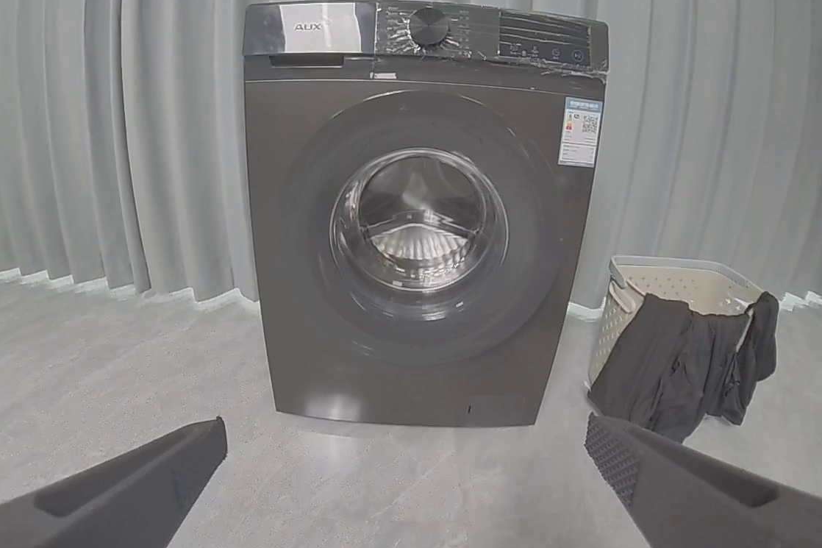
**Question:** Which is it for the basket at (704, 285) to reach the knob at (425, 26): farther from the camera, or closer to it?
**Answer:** closer

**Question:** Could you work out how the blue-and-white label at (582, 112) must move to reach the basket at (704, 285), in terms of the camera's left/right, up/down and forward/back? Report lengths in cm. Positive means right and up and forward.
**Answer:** 55.6, -34.5, 31.6

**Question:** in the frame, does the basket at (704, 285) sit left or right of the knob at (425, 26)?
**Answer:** right

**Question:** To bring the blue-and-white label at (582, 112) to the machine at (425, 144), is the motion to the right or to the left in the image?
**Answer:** left

